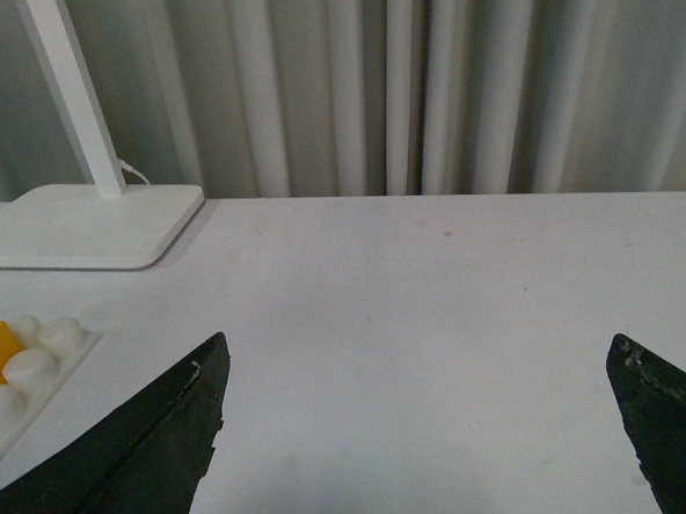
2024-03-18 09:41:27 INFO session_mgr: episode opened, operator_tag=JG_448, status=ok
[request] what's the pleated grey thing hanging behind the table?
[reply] a curtain
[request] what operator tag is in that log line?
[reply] JG_448
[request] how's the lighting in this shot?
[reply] It's fairly dim and soft, with the curtain partly in shadow.
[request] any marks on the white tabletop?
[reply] Yes, there are a few small dark specks and faint smudges on it.
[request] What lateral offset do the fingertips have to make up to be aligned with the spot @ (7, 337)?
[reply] left: 10 in
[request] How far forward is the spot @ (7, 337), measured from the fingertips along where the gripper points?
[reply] 7 in
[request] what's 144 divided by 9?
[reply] 16
